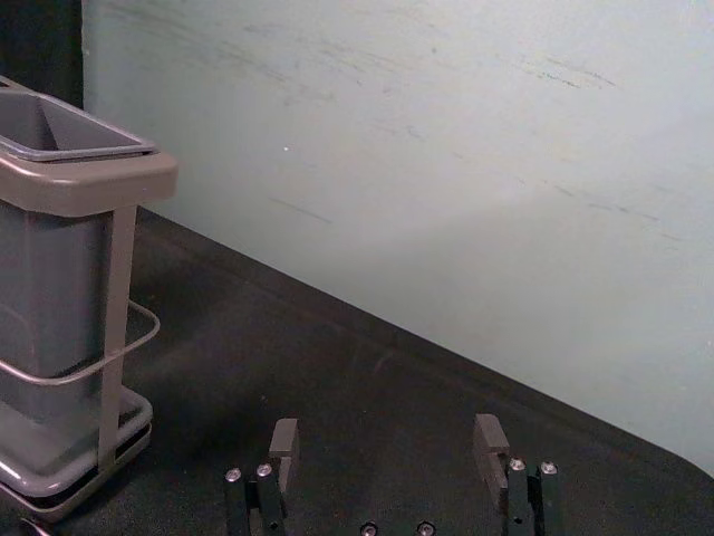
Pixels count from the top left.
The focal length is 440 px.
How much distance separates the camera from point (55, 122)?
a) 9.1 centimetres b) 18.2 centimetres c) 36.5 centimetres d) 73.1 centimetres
b)
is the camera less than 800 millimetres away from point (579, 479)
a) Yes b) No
a)
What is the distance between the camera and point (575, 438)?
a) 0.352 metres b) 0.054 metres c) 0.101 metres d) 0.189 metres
a)
